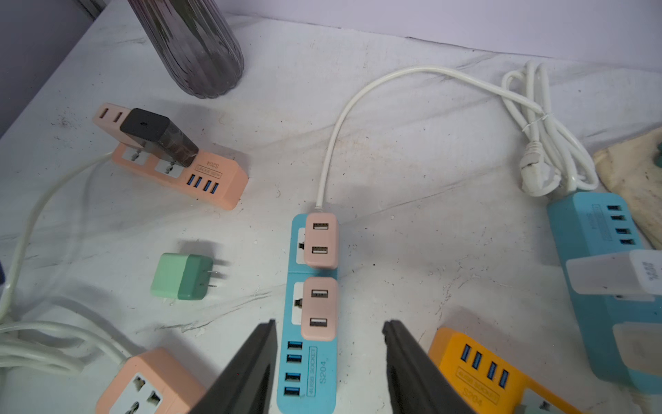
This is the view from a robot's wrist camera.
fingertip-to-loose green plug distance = 19.9 cm
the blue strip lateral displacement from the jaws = 1.7 cm left
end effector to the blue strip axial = 4.8 cm
